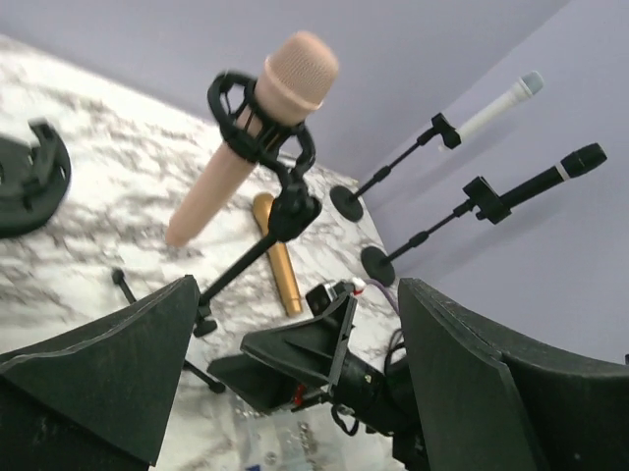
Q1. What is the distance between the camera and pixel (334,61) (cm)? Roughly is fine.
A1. 26 cm

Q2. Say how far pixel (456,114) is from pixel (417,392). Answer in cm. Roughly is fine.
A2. 98 cm

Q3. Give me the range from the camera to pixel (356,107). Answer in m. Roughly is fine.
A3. 0.90 m

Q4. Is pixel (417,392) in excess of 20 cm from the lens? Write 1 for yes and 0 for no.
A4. 0

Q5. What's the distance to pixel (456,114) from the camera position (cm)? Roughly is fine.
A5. 97 cm

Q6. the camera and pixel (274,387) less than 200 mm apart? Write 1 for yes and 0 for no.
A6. 0

